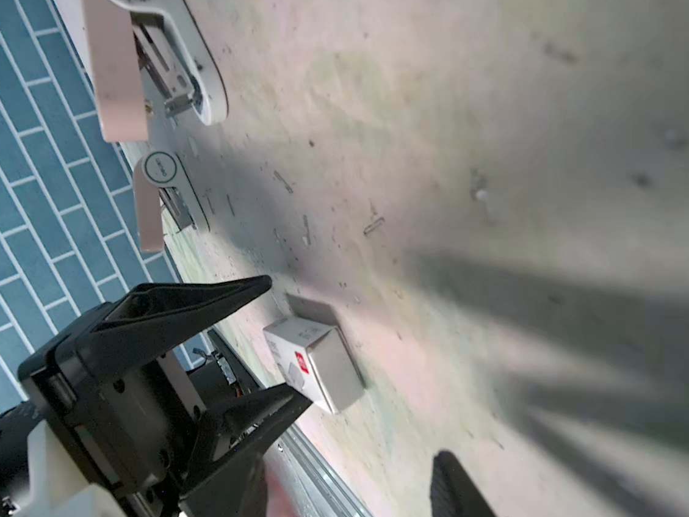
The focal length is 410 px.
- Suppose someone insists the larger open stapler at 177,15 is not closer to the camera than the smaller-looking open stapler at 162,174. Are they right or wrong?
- Wrong
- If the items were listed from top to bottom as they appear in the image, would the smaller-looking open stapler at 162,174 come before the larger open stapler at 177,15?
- No
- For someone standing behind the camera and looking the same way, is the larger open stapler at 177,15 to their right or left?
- Left
